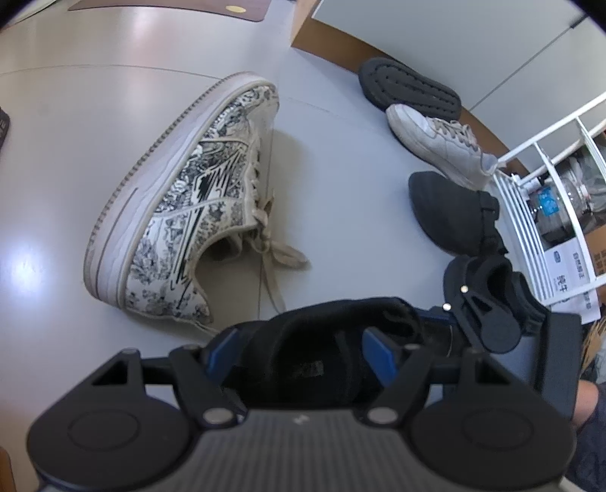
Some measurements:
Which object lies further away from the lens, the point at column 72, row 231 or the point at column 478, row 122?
The point at column 478, row 122.
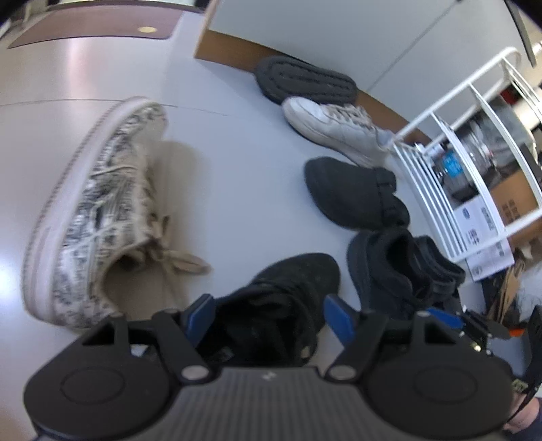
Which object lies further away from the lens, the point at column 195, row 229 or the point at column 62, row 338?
The point at column 195, row 229.
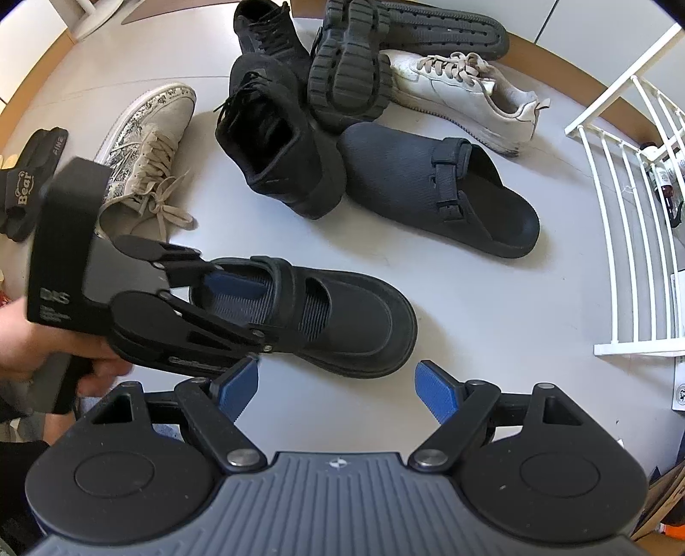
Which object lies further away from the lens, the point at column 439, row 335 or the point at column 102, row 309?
The point at column 439, row 335.
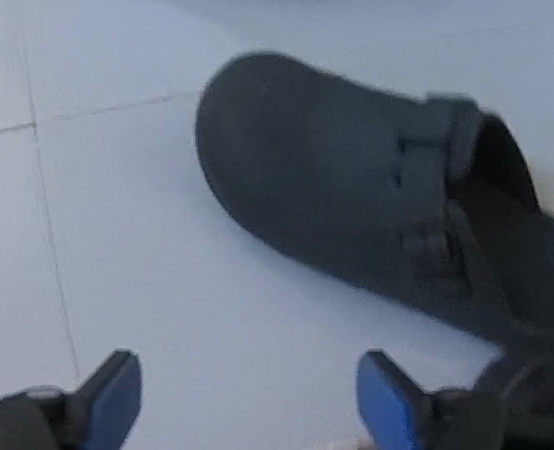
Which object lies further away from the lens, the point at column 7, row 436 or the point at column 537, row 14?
The point at column 537, row 14.
